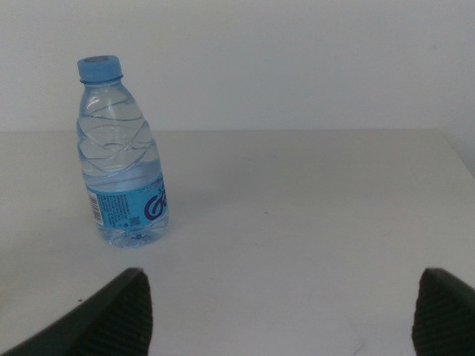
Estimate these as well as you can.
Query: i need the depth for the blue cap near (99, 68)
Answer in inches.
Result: About 13.3 in from the camera.
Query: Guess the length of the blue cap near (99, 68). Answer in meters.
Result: Around 0.030 m, longest side.
